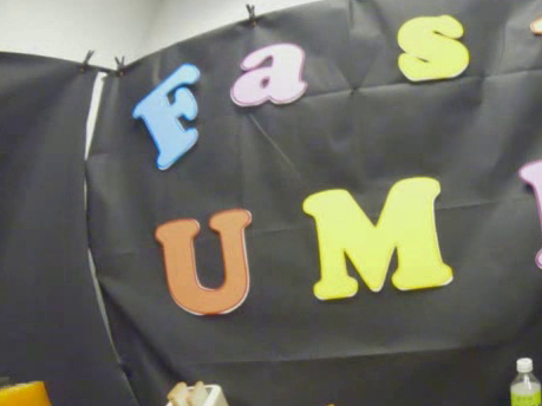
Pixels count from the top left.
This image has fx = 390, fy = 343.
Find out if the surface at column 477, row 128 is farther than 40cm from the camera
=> yes
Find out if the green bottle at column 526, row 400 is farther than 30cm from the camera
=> yes
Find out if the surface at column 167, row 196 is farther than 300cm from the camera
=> no
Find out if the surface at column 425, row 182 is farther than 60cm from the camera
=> yes
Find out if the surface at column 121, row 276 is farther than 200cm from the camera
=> no
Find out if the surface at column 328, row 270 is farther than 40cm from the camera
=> yes
